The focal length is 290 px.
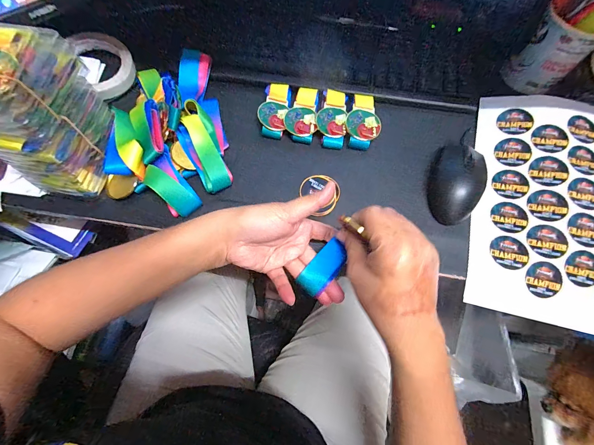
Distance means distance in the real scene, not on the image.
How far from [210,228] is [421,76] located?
0.377 m

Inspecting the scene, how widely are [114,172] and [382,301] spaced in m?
0.331

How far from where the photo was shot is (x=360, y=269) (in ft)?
0.822

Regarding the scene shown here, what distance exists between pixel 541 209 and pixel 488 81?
20.9 centimetres

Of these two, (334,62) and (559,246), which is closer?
(559,246)

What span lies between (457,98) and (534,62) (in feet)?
0.365

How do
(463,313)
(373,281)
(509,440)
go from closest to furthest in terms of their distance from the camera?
(373,281)
(463,313)
(509,440)

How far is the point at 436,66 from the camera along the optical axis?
1.397 feet

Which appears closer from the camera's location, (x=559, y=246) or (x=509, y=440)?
(x=559, y=246)

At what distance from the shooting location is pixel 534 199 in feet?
1.192

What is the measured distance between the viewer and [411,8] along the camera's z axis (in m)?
0.418

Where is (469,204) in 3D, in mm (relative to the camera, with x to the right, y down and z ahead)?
(212, -23, 354)

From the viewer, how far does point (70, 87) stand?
0.961ft

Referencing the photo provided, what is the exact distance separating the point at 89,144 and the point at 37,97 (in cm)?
7.2

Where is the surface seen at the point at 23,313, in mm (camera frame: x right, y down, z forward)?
(-236, 79, 249)

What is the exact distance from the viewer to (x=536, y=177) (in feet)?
1.221

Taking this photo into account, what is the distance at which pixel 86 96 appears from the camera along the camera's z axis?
0.314 meters

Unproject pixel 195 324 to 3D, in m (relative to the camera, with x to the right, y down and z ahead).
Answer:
(-0.159, 0.161, 0.454)

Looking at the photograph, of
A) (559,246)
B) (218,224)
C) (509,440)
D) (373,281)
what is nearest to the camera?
(373,281)

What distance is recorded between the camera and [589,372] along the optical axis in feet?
1.531

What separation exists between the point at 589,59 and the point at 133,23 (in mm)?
629

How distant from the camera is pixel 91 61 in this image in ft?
1.309
